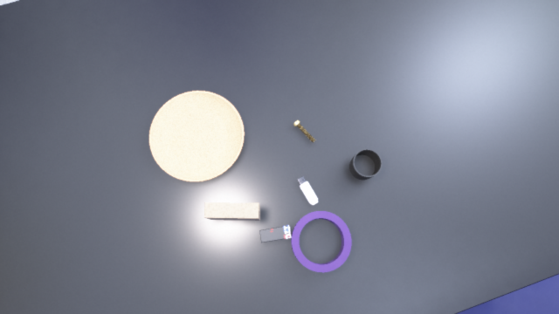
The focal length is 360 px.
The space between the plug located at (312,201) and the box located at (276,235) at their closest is 5 cm.
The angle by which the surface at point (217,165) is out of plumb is 69°.
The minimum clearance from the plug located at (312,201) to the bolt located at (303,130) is 6 cm.
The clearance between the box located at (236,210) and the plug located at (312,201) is 8 cm.
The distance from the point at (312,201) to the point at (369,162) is 13 cm.
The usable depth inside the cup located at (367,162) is 4 cm.
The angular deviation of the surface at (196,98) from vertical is 65°.
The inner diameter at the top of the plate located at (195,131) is 16 cm.
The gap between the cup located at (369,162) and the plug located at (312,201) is 8 cm.
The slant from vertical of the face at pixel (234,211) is 90°.
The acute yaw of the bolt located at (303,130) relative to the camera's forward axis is 46°.
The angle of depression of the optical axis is 77°.
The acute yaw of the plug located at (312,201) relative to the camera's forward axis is 33°.
